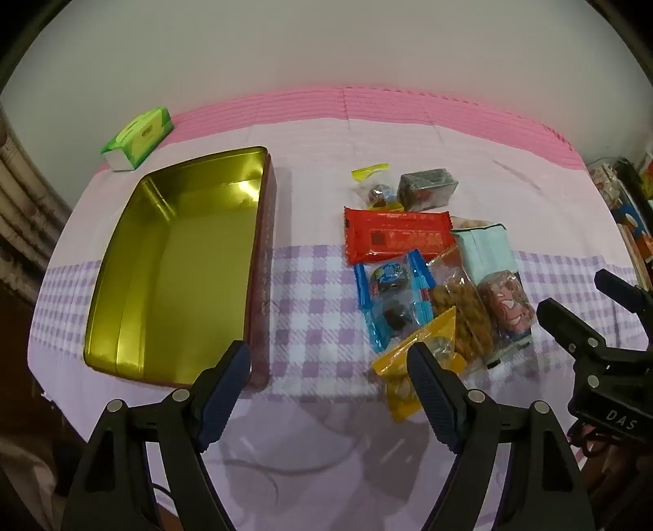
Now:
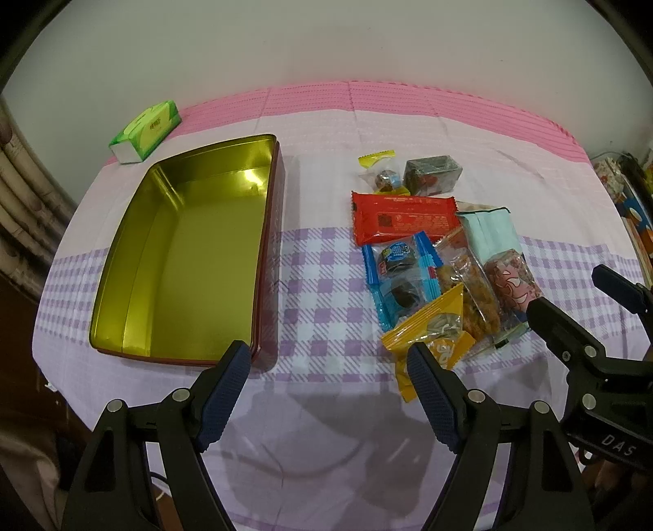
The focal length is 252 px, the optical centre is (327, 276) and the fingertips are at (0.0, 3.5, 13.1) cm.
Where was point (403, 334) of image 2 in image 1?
[395, 357]
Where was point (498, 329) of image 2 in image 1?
[490, 350]
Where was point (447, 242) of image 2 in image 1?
[441, 262]
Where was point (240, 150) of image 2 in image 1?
[231, 162]
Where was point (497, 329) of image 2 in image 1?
[489, 350]
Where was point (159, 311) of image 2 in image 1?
[152, 327]
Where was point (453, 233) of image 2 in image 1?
[447, 252]
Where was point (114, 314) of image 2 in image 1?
[107, 329]
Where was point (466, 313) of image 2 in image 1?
[458, 334]
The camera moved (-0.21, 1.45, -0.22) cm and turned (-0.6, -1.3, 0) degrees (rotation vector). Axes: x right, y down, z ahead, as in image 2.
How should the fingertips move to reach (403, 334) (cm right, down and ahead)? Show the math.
Match in image 1: (395, 357)
Lens distortion: too large to triangulate
Estimated depth ≈ 15.0 cm
Right of the camera ≈ 4.8 cm
Down from the camera ≈ 3.7 cm
Offset = (right, down, depth) − fingertips = (4.8, 3.7, 15.0) − (0.0, 3.5, 13.1) = (4.8, 0.2, 1.9) cm
Between the fingers? no
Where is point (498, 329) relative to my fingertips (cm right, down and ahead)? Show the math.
Match in image 1: (490, 350)
Lens distortion: too large to triangulate
Estimated depth ≈ 15.8 cm
Right of the camera ≈ 13.2 cm
Down from the camera ≈ 4.1 cm
Offset = (right, down, depth) − fingertips = (13.2, 4.1, 15.8) − (0.0, 3.5, 13.1) = (13.2, 0.6, 2.7) cm
Between the fingers? no
